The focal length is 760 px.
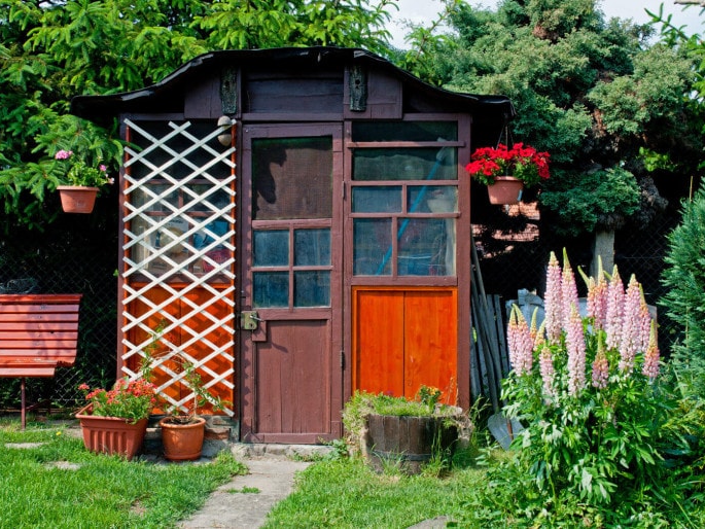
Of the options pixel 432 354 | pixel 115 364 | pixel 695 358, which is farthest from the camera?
pixel 115 364

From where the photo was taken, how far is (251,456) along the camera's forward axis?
6.55 metres

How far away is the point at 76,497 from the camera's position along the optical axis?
4.93 m

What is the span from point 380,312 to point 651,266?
3652mm

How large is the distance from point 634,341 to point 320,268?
10.6 ft

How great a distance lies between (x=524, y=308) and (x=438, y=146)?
2339 millimetres

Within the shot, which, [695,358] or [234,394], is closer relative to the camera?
[695,358]

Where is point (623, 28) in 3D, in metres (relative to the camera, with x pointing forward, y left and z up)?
(9.02, -3.23, 2.82)

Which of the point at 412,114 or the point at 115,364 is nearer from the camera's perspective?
the point at 412,114

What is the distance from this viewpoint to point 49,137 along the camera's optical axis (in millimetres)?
6845

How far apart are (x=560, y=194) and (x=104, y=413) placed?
5.08m

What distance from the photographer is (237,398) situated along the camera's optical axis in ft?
21.9

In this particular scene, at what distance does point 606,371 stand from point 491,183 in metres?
3.04

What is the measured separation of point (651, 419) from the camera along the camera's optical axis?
13.5ft

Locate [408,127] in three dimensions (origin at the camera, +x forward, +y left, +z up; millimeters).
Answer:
(6683, -490, 1212)

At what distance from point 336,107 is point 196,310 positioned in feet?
7.11

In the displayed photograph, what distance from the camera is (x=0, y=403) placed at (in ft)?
25.7

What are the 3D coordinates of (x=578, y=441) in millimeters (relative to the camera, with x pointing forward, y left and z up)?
(3925, -1174, -915)

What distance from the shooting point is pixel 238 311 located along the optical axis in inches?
262

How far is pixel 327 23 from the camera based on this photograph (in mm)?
8829

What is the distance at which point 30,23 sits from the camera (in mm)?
8116

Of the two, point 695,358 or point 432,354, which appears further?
point 432,354

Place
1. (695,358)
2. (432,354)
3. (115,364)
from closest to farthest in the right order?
(695,358)
(432,354)
(115,364)
